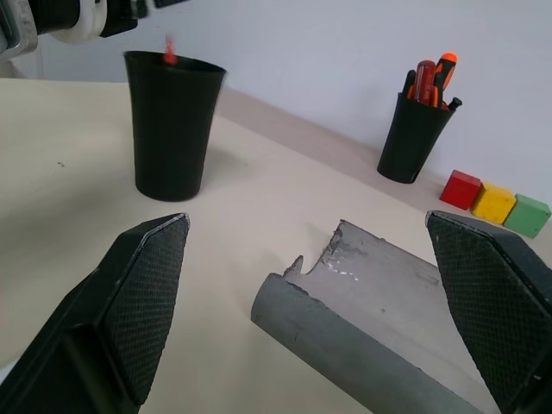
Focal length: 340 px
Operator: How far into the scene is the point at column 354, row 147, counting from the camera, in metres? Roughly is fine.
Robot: 0.59 metres
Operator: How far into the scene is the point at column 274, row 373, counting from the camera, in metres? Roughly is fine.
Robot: 0.18 metres
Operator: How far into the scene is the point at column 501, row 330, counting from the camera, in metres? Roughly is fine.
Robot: 0.07 metres
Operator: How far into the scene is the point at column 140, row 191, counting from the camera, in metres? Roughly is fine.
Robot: 0.30 metres
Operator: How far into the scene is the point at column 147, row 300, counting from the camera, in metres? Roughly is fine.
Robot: 0.07 metres
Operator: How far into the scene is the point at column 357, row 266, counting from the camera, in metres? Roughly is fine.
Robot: 0.26 metres
